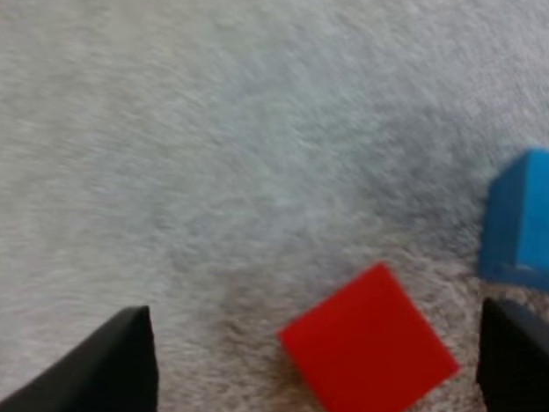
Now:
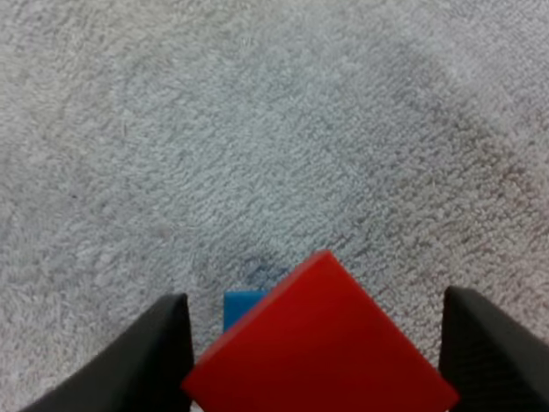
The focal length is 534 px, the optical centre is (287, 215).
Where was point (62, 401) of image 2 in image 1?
on the gripper
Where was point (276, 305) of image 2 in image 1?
moved
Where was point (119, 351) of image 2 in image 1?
on the gripper
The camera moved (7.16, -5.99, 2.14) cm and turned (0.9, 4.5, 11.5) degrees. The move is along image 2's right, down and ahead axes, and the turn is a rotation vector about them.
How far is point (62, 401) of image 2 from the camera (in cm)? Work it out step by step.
Match in image 1: it moves with the camera, so can't triangulate
Depth by eye: about 7.6 cm
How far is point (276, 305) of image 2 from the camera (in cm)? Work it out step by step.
Match in image 1: it moved, so can't triangulate
Depth by eye: about 10.1 cm
